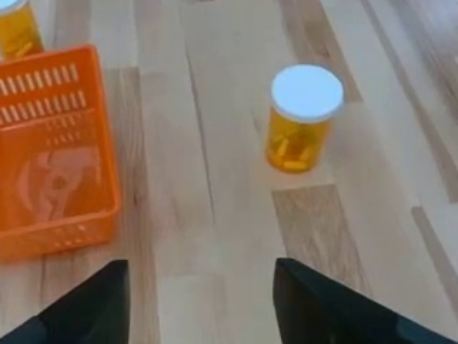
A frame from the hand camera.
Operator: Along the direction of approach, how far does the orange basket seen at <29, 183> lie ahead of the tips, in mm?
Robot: Looks like 238 mm.
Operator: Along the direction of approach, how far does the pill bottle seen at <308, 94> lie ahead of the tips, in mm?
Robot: Looks like 198 mm.
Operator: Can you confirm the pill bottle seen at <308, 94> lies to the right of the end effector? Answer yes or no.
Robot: Yes
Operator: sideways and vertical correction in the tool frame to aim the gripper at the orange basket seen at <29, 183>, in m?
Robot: Move the gripper 0.114 m to the left and 0.053 m down.
